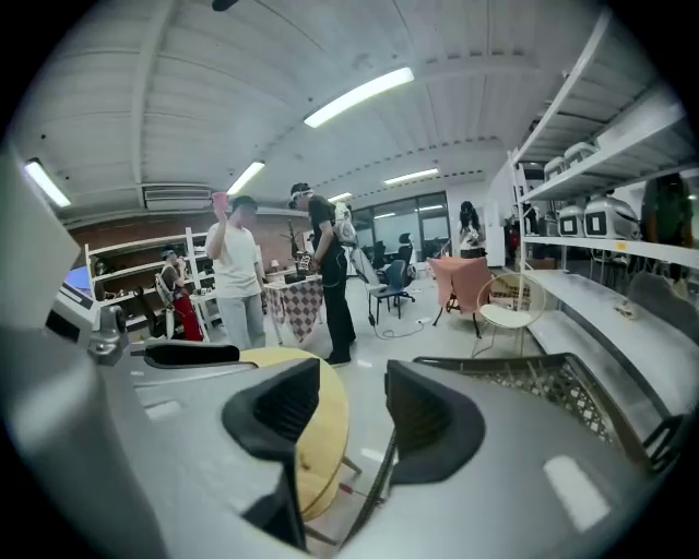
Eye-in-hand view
What is the depth value of pixel 332,273? Measure in m. Answer in JSON.
=> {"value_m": 1.35}
Tell me how far into the scene pixel 305,188 sits, measured from the camera. Measure in m. Answer in JSON.
=> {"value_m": 1.37}
Which is closer to where the photo was taken from, pixel 355,325 or pixel 318,212? Answer in JSON.
=> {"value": "pixel 318,212"}
Estimate how far from the lens pixel 201,308 is. Measure in m. Answer in JSON.
=> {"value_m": 2.37}
Where along the depth axis is pixel 486,379, counting from the camera? Measure in m. Answer in JSON.
=> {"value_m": 0.36}
What's the z-distance of pixel 332,388 from the camera? Measure in m. Answer in JSON.
=> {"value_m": 0.37}
How far from pixel 355,325 is pixel 318,212? Measure in m. Answer in JSON.
=> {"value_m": 1.56}
